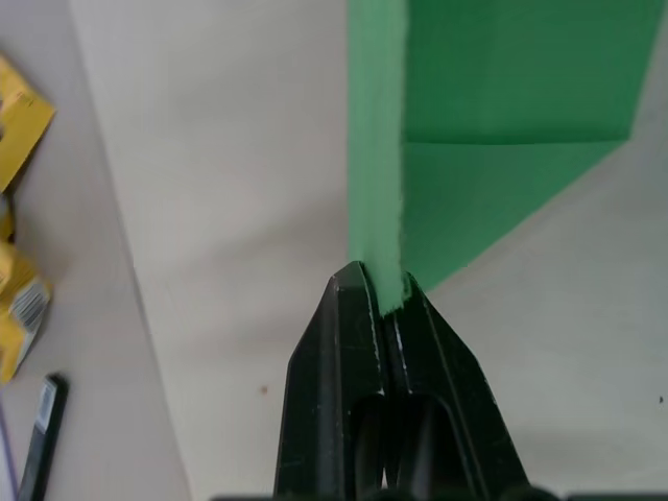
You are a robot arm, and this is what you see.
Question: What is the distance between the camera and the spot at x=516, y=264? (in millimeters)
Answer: 126 mm or so.

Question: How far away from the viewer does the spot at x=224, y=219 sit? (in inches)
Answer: Roughly 7.1 in from the viewpoint.

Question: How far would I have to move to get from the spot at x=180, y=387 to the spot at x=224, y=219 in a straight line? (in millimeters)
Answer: Approximately 86 mm.

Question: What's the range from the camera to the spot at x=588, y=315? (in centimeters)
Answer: 11.7 cm or so.

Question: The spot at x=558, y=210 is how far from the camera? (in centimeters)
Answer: 11.9 cm or so.

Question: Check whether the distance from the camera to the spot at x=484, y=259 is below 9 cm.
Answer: No.

